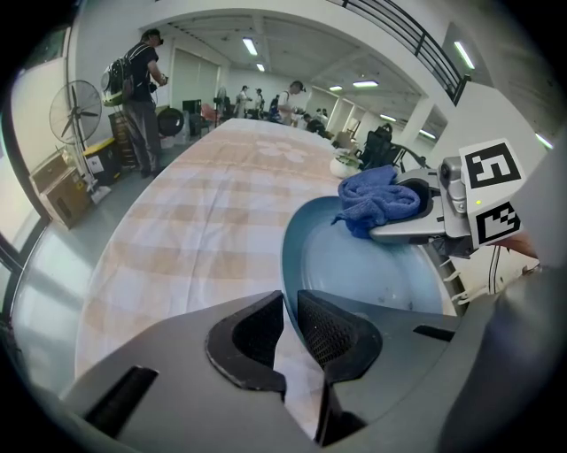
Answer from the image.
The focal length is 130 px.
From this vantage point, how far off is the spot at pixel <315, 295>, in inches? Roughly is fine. 3in.
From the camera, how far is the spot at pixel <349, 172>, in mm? 339mm.
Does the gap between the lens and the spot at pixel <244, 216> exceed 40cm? Nope.
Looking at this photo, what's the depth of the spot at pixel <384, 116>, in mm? 3455mm.
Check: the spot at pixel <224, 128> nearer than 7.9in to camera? Nope.
